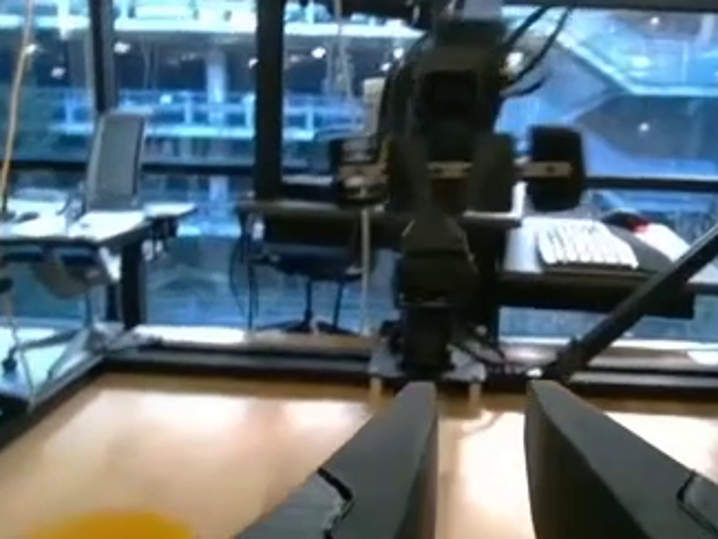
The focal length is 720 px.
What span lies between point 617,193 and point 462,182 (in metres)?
2.928

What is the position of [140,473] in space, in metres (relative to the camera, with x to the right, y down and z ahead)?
(-0.178, 0.167, 0.589)

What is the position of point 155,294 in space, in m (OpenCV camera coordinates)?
(-0.916, 0.118, 3.298)

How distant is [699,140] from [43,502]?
10.656 ft

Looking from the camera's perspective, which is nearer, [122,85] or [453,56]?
[453,56]

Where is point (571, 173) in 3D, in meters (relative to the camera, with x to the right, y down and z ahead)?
(0.158, -0.071, 0.524)

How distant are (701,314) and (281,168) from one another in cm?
68.3

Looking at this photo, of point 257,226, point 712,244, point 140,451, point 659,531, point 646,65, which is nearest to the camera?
point 659,531

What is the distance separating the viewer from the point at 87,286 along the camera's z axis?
108.95 inches

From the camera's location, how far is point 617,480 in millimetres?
70

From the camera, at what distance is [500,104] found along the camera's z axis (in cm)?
53.2

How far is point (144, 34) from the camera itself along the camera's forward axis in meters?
3.193

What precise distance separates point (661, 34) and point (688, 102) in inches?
12.77

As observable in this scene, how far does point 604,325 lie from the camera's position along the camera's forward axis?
0.772 m

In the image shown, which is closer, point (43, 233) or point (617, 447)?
point (617, 447)

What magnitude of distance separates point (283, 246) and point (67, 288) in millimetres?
1858

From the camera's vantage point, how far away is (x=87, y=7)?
314.9 centimetres

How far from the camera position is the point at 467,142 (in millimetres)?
528

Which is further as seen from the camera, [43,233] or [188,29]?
[188,29]

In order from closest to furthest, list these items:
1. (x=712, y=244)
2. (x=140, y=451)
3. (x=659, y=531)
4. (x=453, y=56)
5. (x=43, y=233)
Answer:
(x=659, y=531)
(x=453, y=56)
(x=140, y=451)
(x=712, y=244)
(x=43, y=233)

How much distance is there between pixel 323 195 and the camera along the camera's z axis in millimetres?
1179

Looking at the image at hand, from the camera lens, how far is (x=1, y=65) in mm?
3169

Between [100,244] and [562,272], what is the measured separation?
1.310 meters
